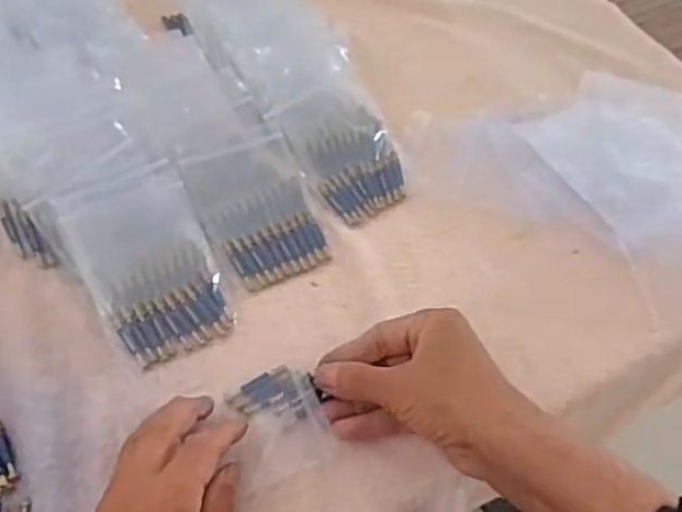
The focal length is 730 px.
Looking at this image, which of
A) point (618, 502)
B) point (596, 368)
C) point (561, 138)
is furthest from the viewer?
point (561, 138)

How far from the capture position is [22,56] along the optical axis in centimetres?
52.1

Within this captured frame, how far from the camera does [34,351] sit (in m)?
0.44

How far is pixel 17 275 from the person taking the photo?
1.578 ft

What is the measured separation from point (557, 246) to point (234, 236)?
8.73 inches

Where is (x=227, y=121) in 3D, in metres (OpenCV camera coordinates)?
(-0.081, -0.097, 0.526)

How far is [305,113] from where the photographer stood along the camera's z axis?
0.54 meters

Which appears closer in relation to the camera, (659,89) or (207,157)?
(207,157)

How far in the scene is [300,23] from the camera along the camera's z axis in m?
0.56

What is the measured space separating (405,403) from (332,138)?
24.1cm

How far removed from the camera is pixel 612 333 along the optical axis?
1.519ft

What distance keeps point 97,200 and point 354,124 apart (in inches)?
7.62

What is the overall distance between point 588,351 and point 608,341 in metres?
0.01

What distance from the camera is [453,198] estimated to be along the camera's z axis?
532 millimetres

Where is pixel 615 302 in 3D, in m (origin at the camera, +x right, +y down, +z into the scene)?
(0.179, 0.030, 0.471)

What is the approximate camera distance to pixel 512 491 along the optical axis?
13.72 inches

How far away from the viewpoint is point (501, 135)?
0.56 metres

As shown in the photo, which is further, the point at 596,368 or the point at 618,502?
the point at 596,368

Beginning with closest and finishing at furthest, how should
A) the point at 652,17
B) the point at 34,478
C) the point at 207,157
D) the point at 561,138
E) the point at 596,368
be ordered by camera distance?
the point at 34,478 < the point at 596,368 < the point at 207,157 < the point at 561,138 < the point at 652,17

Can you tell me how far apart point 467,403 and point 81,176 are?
28.4 centimetres

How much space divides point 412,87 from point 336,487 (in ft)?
1.11

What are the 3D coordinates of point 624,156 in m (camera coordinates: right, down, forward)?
(0.213, -0.075, 0.543)
